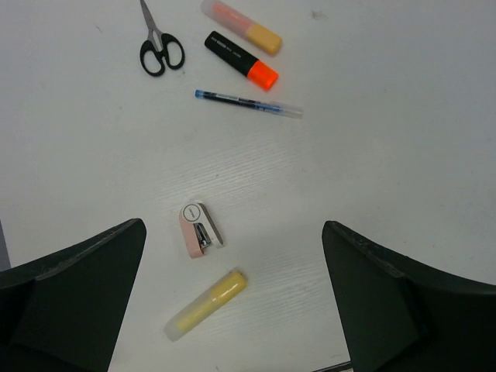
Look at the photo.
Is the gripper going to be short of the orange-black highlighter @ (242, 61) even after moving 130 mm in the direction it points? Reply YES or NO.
YES
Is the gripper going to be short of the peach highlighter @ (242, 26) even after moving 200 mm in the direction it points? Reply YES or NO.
YES
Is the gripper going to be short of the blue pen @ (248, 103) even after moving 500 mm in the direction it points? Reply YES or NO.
NO
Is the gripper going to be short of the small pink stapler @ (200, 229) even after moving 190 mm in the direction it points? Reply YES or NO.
NO
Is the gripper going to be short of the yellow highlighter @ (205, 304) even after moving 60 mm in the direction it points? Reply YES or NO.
NO
